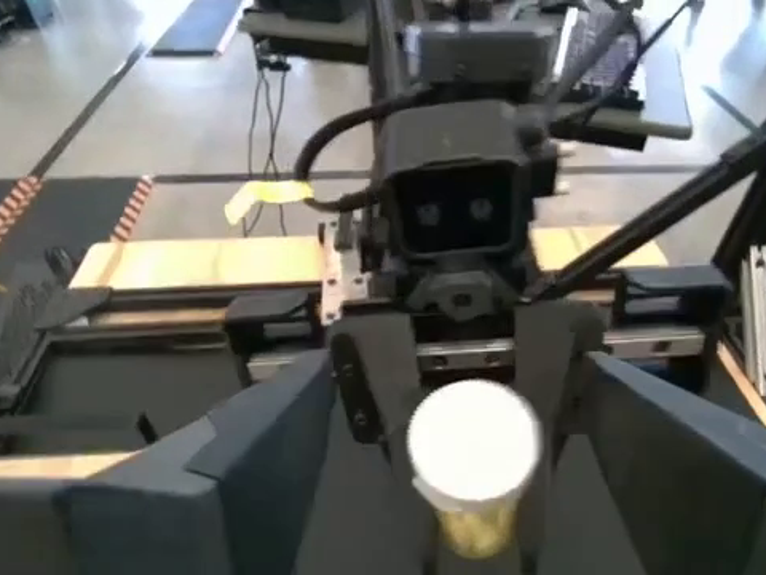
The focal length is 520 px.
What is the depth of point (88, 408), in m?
0.493
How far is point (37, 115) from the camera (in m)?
2.671
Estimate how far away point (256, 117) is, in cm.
270.3
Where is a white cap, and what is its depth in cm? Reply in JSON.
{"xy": [473, 432], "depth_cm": 10.6}
